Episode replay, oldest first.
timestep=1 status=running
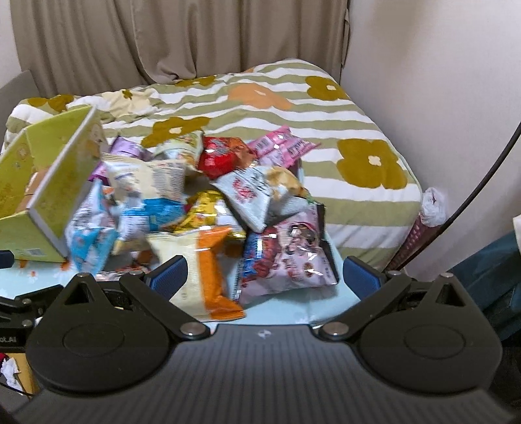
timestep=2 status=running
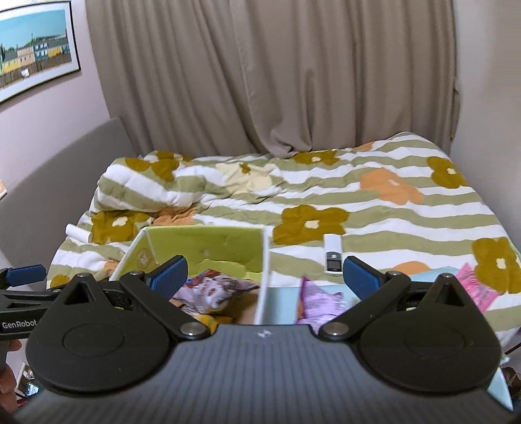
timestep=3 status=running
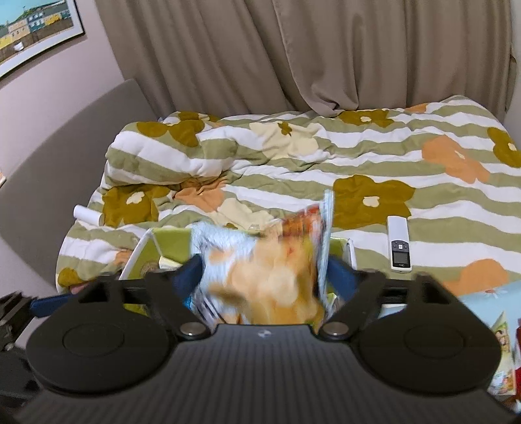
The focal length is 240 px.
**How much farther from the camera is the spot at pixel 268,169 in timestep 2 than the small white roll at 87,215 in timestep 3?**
401 mm.

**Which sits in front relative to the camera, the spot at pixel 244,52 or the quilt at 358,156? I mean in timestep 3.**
The quilt at 358,156.

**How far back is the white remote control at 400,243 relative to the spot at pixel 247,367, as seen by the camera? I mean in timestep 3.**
475 mm.

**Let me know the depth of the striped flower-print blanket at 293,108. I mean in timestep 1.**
973 mm.

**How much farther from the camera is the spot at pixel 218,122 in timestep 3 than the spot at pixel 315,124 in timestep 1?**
364 mm.

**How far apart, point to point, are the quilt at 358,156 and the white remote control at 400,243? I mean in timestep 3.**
379 mm.

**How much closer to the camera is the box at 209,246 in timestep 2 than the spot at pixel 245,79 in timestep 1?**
645 mm.

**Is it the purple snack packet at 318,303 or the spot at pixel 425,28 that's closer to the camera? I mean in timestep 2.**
The purple snack packet at 318,303.

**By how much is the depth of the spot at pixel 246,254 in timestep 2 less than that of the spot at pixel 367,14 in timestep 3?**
277 mm.

